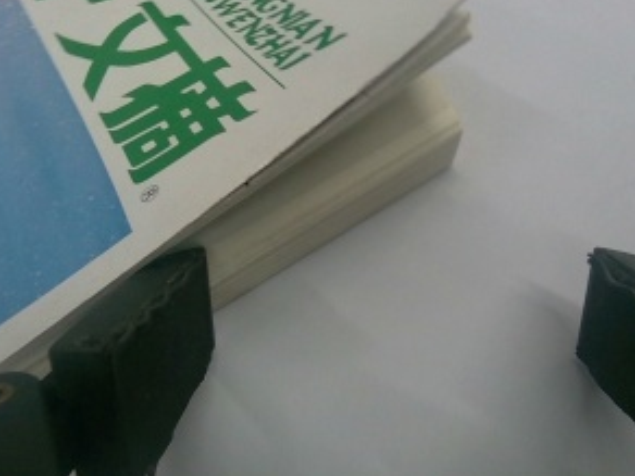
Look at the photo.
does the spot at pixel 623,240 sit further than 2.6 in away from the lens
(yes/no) yes
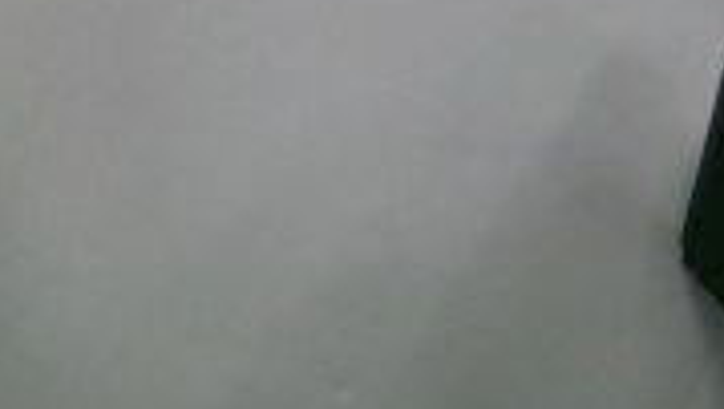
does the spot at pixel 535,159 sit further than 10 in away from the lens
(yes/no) no
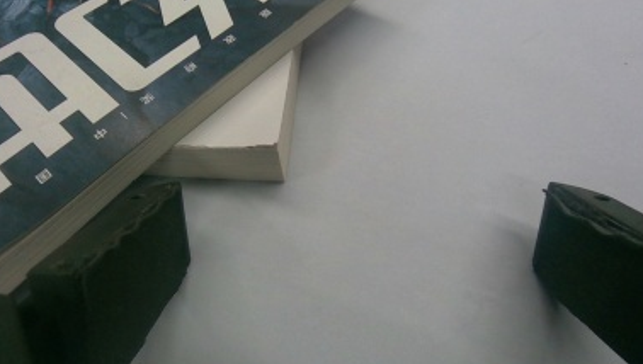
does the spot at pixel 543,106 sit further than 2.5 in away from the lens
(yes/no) yes
